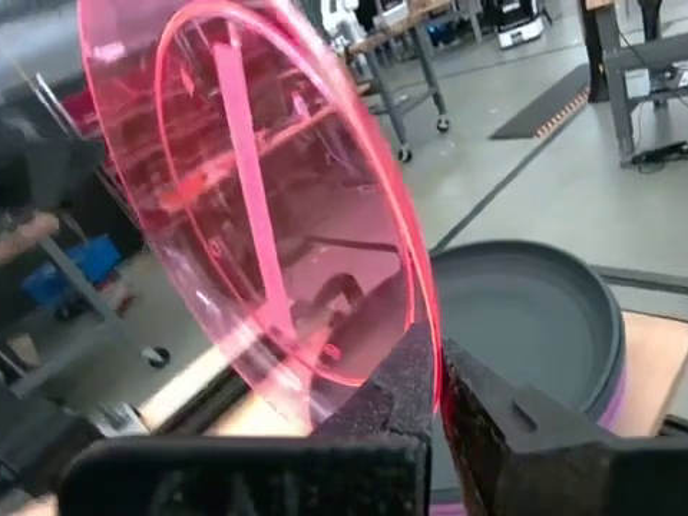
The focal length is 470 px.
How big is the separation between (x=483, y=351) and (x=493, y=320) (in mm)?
24

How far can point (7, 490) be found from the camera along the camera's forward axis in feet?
1.72

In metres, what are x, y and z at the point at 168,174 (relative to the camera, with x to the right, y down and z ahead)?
(-0.061, -0.029, 0.169)

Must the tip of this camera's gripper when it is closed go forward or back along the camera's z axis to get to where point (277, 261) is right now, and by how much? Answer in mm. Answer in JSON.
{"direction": "forward", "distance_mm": 53}

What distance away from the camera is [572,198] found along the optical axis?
2286 mm

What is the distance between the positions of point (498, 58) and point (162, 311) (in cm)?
431.1

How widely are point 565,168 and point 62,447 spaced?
8.729 feet

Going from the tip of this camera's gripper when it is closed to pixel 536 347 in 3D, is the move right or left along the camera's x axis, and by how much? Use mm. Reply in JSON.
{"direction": "right", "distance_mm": 98}

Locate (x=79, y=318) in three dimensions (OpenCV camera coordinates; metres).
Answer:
(-1.575, 0.365, 2.899)

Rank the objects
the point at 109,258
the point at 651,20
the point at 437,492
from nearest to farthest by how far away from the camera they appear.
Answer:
the point at 437,492
the point at 651,20
the point at 109,258

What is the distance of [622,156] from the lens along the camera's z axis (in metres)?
2.35

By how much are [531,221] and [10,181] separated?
2.30m

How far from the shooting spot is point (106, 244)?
3.69 metres

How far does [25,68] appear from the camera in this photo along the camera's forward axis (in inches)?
150.35

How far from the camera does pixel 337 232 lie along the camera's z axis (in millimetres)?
145

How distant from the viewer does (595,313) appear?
24.9 centimetres

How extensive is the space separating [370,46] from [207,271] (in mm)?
3556

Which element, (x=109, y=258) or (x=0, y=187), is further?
(x=109, y=258)

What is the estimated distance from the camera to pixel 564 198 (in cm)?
232.0

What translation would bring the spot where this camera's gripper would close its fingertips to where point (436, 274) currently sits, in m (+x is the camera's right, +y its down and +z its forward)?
(0.054, -0.006, 0.255)

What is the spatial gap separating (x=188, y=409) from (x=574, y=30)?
5470mm

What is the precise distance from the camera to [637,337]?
0.28 metres

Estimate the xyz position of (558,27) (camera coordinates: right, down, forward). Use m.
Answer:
(2.389, -2.567, 4.990)

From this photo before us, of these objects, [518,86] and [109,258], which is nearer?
[109,258]

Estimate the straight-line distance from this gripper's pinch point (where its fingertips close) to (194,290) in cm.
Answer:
10.8

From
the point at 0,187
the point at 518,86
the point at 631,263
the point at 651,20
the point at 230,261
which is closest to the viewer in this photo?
the point at 230,261

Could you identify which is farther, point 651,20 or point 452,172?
point 452,172
